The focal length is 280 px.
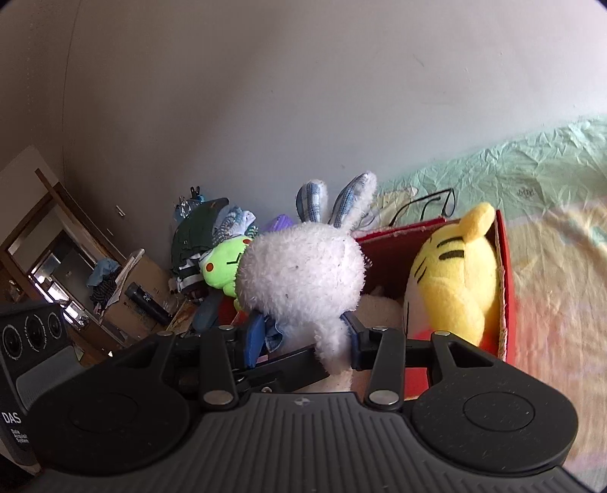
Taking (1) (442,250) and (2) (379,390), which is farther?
(1) (442,250)

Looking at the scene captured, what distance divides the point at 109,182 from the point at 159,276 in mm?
698

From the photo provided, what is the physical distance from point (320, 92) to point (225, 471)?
2.154 feet

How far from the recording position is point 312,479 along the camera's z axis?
3.5 centimetres

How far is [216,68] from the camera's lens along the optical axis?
0.610 m

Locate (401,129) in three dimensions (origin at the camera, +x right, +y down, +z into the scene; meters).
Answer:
(0.210, -0.253, 0.552)

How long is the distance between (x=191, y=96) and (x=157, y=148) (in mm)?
328

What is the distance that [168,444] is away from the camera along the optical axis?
1.55 inches

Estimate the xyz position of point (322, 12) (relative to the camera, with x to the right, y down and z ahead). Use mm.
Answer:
(37, -466, 423)

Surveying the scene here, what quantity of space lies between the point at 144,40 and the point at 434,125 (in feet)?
2.816

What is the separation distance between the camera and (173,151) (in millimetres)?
917

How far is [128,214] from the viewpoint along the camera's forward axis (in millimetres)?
1492

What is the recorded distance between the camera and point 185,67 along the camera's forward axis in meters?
0.636

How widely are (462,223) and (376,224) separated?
14.64 inches

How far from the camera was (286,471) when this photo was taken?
3.7 cm

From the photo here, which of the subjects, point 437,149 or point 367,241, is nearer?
point 367,241

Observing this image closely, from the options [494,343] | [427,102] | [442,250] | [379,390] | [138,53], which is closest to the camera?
[379,390]

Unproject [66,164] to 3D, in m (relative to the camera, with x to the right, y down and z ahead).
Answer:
(-1.796, -0.618, 1.512)

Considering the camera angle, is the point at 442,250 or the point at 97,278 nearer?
the point at 442,250

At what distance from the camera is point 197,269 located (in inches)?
30.87

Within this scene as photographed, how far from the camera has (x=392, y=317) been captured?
9.03 inches

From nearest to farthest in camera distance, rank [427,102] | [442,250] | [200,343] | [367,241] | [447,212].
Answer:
[200,343] → [442,250] → [367,241] → [447,212] → [427,102]

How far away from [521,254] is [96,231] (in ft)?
9.147
